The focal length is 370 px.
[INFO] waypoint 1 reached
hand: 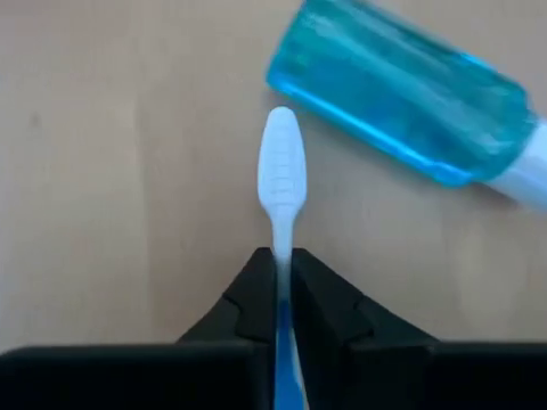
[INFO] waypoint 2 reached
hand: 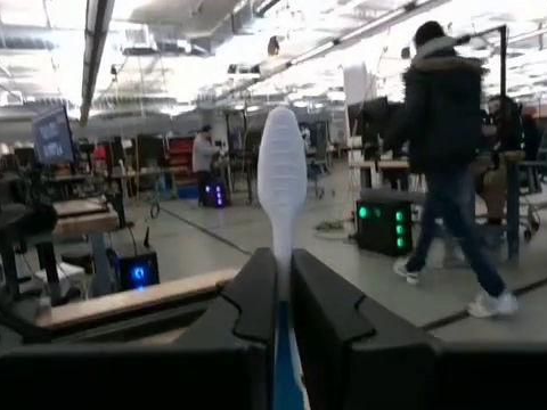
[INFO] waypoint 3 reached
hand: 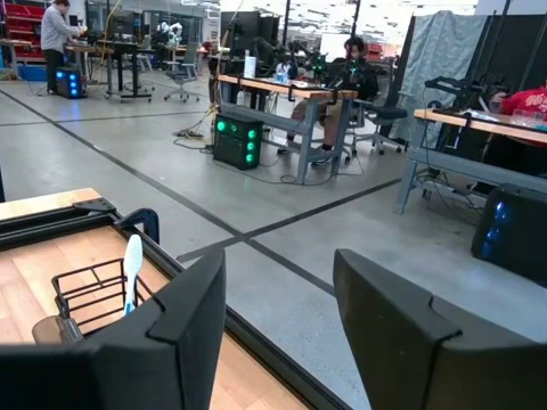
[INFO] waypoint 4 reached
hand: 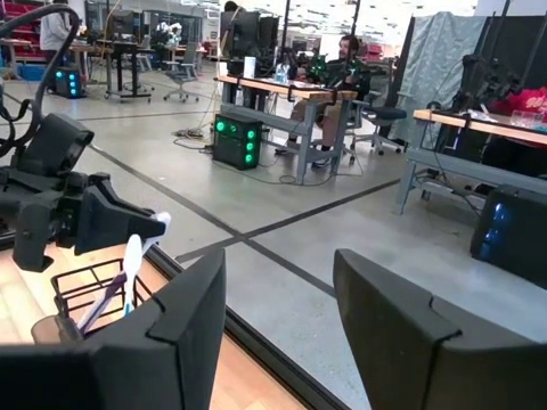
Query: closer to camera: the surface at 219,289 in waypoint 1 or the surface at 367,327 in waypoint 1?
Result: The surface at 367,327 in waypoint 1.
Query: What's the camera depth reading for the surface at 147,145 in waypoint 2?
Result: Around 5.63m.
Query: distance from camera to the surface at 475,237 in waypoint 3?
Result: Around 2.55m.
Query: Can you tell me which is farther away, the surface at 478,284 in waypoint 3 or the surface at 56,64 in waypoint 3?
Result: The surface at 56,64 in waypoint 3.
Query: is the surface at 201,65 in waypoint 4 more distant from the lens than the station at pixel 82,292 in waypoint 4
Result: Yes.
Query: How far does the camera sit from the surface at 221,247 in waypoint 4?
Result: Around 2.24m.
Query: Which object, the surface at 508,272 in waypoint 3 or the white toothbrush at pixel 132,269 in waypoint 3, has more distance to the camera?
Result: The surface at 508,272 in waypoint 3.
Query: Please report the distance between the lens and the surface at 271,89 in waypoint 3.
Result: Around 3.32m.
